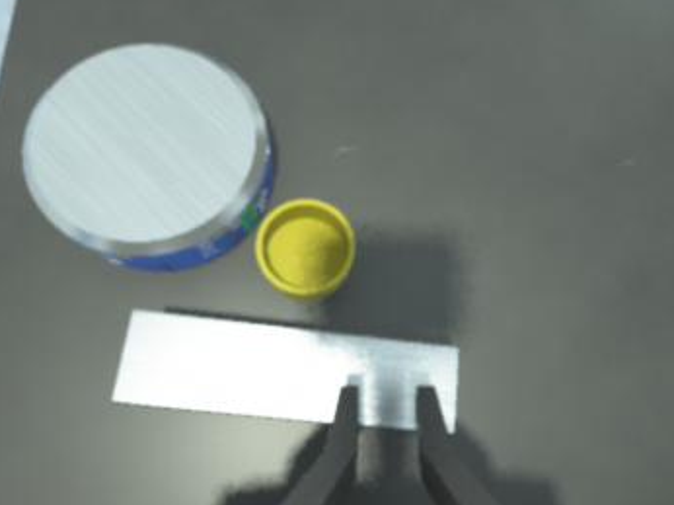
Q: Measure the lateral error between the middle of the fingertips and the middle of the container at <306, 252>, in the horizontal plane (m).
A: Approximately 0.060 m
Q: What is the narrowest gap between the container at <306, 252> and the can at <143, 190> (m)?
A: Approximately 0.007 m
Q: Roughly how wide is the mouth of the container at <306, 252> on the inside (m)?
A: Approximately 0.033 m
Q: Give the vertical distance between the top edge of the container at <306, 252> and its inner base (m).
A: Approximately 0.017 m
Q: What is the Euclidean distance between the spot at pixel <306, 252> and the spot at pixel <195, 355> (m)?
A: Approximately 0.064 m
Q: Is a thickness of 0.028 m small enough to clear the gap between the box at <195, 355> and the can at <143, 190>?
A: No
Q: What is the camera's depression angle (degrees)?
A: Approximately 76 deg
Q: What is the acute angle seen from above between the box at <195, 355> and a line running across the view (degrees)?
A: Approximately 7 deg
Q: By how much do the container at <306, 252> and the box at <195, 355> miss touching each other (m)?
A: Approximately 0.014 m
